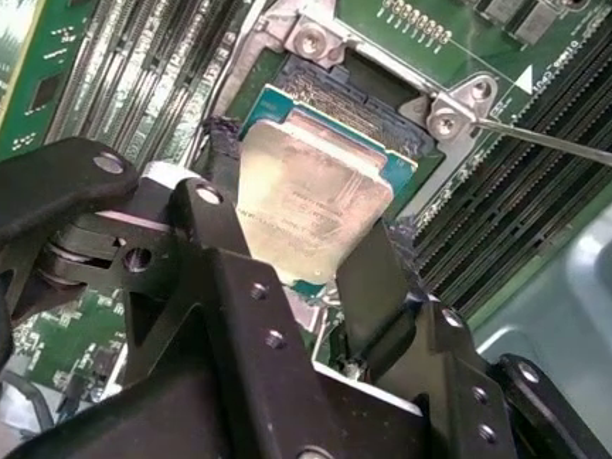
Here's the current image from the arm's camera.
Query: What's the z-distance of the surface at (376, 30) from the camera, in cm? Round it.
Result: Maybe 16 centimetres.
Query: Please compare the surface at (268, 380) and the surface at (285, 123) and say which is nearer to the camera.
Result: That's the surface at (268, 380).
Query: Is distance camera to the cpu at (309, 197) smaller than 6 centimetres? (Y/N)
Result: N
